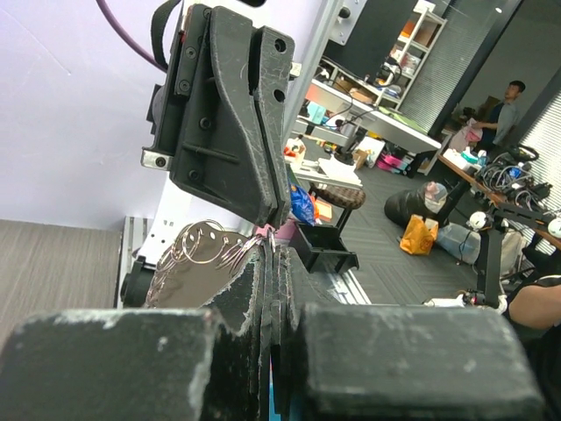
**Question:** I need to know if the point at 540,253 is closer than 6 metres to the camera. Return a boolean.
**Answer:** true

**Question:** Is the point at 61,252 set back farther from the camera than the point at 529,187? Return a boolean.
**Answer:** false

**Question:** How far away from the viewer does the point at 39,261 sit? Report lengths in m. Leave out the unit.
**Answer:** 0.62

